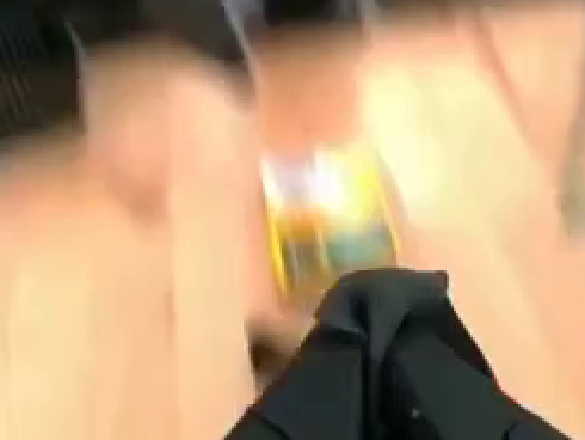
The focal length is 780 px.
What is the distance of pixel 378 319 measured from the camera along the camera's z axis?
0.098 meters

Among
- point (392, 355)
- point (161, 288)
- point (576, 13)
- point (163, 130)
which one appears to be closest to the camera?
point (392, 355)

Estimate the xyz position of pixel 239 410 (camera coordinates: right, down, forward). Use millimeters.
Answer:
(-25, 92, 377)

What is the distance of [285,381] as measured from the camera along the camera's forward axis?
0.269ft

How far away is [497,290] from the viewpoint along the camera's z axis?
418 millimetres

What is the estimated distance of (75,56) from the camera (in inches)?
20.78

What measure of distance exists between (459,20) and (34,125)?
339mm

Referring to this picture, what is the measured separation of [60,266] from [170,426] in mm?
136

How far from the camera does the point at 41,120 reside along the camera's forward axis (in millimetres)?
542

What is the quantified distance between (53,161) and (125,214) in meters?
0.083

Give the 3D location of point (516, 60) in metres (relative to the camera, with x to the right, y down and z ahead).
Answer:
(0.167, -0.119, 0.577)

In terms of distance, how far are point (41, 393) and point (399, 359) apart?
0.343 meters

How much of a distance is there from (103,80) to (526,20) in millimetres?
337

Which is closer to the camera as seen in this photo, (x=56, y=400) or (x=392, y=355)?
(x=392, y=355)

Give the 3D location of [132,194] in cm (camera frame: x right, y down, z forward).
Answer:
(-10.3, -1.6, 50.1)

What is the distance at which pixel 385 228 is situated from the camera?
458mm

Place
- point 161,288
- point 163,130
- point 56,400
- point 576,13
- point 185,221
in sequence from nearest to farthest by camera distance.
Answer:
point 56,400 → point 161,288 → point 185,221 → point 163,130 → point 576,13

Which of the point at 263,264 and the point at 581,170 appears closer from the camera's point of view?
the point at 263,264

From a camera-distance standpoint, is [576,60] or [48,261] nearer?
[48,261]

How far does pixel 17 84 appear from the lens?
0.515 meters

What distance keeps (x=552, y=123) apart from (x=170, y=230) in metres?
0.262

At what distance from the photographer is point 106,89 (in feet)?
1.951

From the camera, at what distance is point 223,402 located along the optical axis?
380 mm
